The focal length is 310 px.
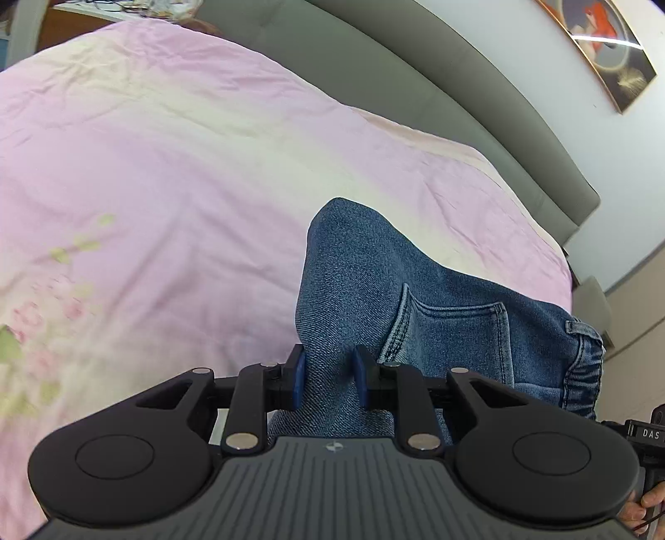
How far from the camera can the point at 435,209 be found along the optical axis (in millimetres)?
789

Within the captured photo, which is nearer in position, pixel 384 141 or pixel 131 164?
pixel 131 164

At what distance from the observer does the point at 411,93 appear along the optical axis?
0.97m

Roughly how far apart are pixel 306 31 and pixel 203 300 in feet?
3.50

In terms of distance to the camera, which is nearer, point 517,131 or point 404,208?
point 404,208

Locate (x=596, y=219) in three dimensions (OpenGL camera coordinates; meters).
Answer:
(1.386, 0.306, -1.207)

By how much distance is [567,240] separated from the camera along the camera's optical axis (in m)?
1.22

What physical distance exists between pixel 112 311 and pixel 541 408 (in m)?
0.32

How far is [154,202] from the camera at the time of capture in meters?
0.33

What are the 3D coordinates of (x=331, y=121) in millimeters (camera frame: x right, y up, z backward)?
(-19, 390, -710)

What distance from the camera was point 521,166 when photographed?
1082mm

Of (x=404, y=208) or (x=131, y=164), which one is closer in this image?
(x=131, y=164)

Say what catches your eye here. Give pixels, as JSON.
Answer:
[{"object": "patch pocket", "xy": [453, 337]}]

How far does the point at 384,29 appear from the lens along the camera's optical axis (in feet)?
2.84

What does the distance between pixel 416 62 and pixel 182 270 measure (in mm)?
1105

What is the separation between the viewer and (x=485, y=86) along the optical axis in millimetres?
934

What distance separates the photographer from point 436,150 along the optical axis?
94.8 centimetres

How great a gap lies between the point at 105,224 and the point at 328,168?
1.432ft
